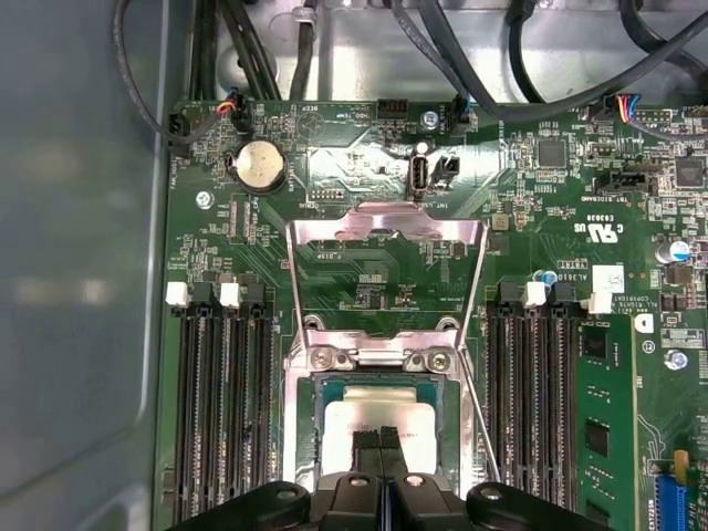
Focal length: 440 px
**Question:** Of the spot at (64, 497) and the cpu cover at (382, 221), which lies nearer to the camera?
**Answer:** The spot at (64, 497)

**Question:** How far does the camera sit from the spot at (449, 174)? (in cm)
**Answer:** Approximately 17.8 cm

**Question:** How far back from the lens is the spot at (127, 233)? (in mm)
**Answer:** Approximately 160 mm

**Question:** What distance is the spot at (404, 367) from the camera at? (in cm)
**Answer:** Approximately 17.3 cm

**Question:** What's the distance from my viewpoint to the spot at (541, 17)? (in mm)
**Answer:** Approximately 204 mm

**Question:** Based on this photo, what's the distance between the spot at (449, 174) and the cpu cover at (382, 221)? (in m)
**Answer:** Approximately 0.034 m

